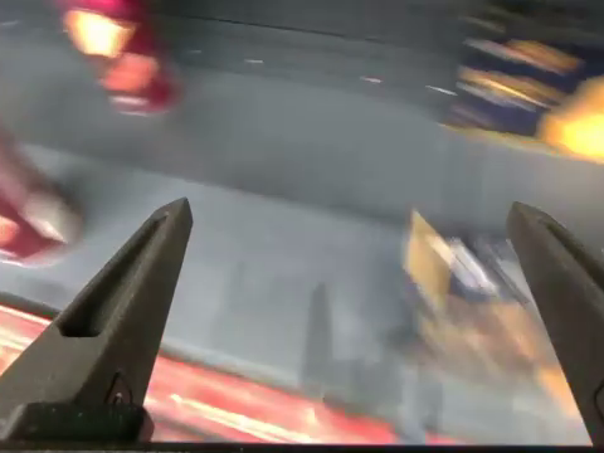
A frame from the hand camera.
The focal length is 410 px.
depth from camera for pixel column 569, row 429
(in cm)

24.8cm, roughly.

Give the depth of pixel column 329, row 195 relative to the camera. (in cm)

35.3cm or so.

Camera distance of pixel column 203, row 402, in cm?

About 28.0cm.

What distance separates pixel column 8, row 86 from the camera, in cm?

I'd say 47.8cm.

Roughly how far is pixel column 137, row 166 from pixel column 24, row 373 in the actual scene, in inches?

Straight line: 14.0in.

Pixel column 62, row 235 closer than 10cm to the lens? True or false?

False

